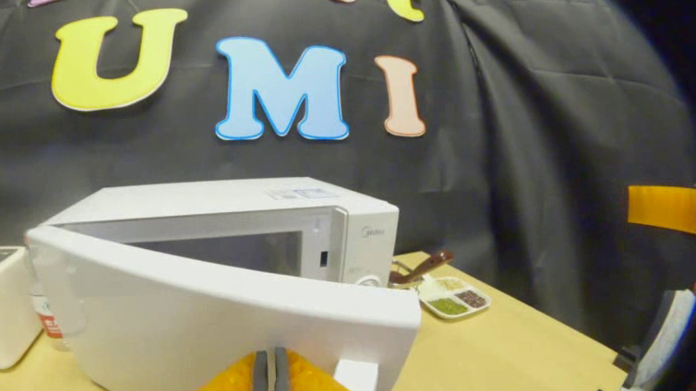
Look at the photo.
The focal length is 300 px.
Q: the camera and the point at (x=41, y=148) less than 21 centimeters apart?
A: No
Q: Compute the depth of the white microwave at (x=270, y=201) in camera coordinates. Report lengths in centimeters.
A: 35.7 centimeters
Q: nearer the camera? the point at (x=139, y=280) or the partly hidden bottle at (x=50, y=325)
A: The point at (x=139, y=280)
Q: which one is more distant the point at (x=142, y=388) or the point at (x=52, y=96)
A: The point at (x=52, y=96)
Q: the depth at the point at (x=146, y=360), in centimeters?
A: 15.3 centimeters
Q: Find which of the point at (x=301, y=138) and the point at (x=181, y=338) lies farther from the camera.
A: The point at (x=301, y=138)
Q: Could you work out the distance between the partly hidden bottle at (x=50, y=325) and the white microwave at (x=270, y=201), in centimeters?
A: 43.7 centimeters
